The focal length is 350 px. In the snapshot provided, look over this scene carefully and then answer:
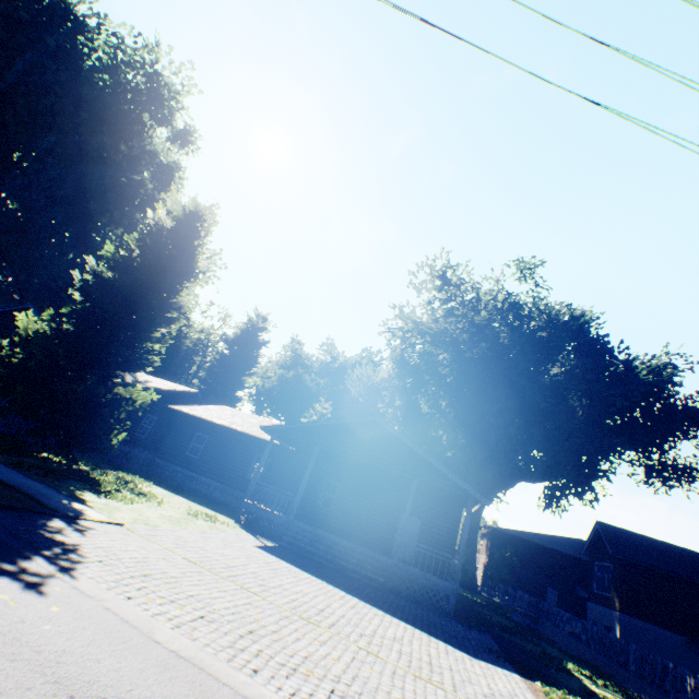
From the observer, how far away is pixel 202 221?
17984 millimetres

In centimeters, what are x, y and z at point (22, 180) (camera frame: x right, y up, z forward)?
(-2504, 1292, 2675)

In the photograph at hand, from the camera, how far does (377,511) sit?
20219mm

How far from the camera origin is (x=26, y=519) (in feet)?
21.2

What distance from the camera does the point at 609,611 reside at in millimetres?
24141

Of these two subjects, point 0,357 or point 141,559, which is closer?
point 141,559

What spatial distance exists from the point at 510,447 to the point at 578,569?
2417 centimetres

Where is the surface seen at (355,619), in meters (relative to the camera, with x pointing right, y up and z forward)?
(0.14, -6.43, 8.31)

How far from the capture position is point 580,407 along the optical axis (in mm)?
32625

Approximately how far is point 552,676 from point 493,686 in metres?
4.95

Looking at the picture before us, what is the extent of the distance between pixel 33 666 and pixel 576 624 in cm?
3083

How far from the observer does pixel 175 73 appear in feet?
131

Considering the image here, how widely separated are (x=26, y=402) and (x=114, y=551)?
943 centimetres

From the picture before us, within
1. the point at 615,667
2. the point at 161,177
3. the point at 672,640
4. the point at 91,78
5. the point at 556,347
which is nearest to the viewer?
the point at 615,667

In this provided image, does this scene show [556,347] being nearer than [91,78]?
No

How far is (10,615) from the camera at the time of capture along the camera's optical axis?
11.9 ft

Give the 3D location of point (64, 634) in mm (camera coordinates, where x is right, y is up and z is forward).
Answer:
(-2984, -2984, 3666)

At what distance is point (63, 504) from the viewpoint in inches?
321

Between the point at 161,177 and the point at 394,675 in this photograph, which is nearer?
the point at 394,675

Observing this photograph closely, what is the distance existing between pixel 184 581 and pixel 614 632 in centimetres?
3018

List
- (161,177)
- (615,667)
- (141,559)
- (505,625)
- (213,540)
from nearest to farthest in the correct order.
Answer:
(141,559), (213,540), (505,625), (615,667), (161,177)

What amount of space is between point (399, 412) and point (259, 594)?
21660mm

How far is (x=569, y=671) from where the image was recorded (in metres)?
12.0
